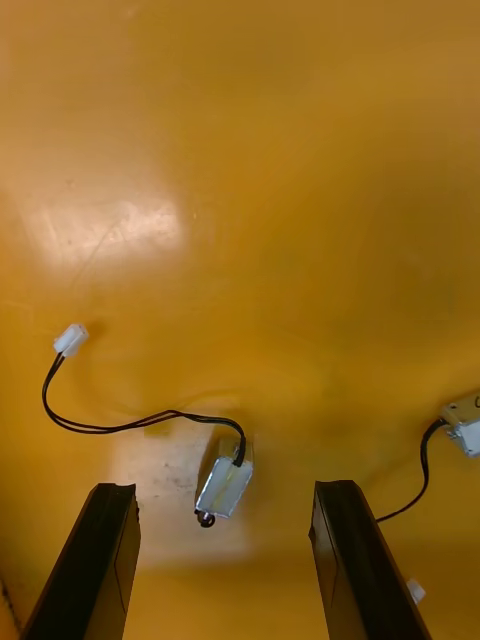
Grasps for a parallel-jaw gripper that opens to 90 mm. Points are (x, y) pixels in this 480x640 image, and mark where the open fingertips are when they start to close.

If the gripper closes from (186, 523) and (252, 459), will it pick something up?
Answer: No

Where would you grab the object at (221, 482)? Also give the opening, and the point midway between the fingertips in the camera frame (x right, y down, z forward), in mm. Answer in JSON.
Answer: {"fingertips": [[164, 453], [290, 463]], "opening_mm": 37, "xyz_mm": [-1, 44, 116]}

